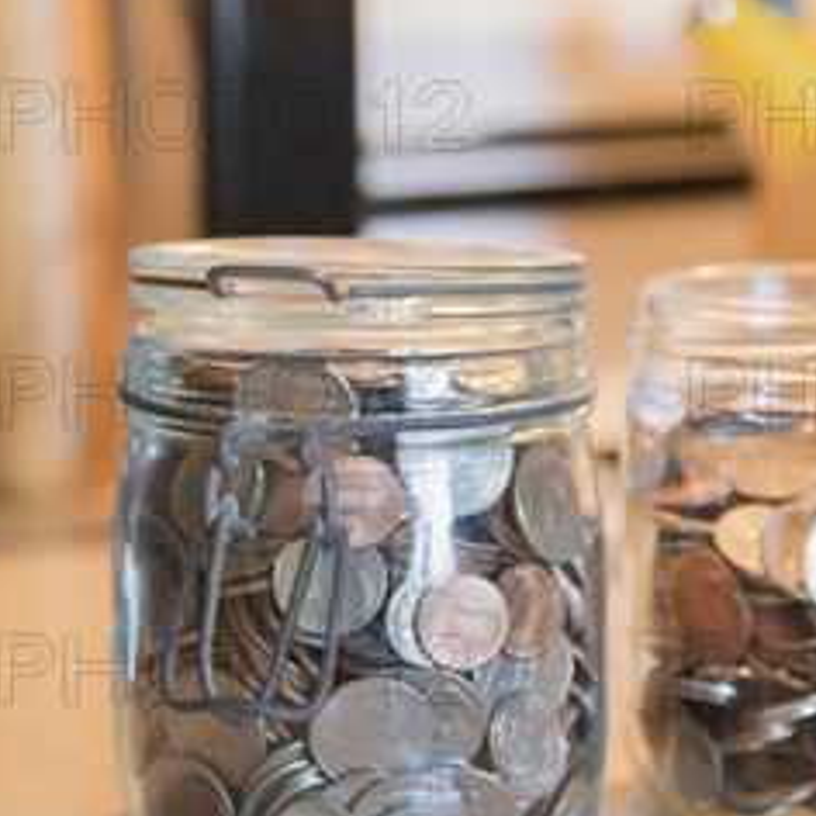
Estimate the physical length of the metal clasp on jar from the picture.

6.8 centimetres

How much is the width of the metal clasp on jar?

3.8 centimetres

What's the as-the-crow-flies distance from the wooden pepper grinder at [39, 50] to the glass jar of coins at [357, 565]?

46.3 centimetres

